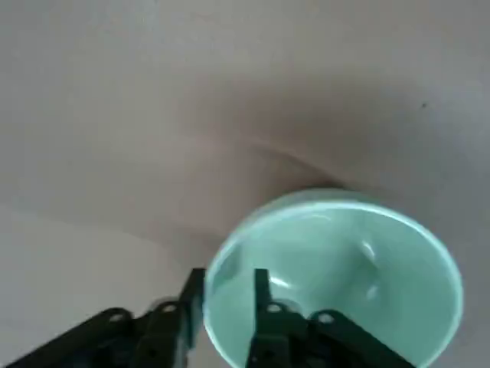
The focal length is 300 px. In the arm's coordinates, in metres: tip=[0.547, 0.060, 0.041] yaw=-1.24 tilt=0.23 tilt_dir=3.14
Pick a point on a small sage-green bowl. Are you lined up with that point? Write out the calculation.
Small sage-green bowl: at (351, 264)
Where the gripper would land: (233, 272)
Error right in the picture ~ 0.070 m
Error up in the picture ~ -0.004 m
Picture right, in the arm's axes = (cos(yaw), sin(yaw)) = (cos(-1.24), sin(-1.24)) = (0.325, -0.946)
Picture up, in the arm's axes = (-sin(yaw), cos(yaw)) = (0.946, 0.325)
Move = error right * picture right + error up * picture up = 0.070 * (0.325, -0.946) + (-0.004) * (0.946, 0.325) = (0.019, -0.068) m
New position = tip + move = (0.547, 0.060) + (0.019, -0.068) = (0.566, -0.008) m
Length of the move = sqrt(0.019**2 + (-0.068)**2) = 0.071 m
Lined up (within 0.02 m)? 0.071 >= 0.02, so no
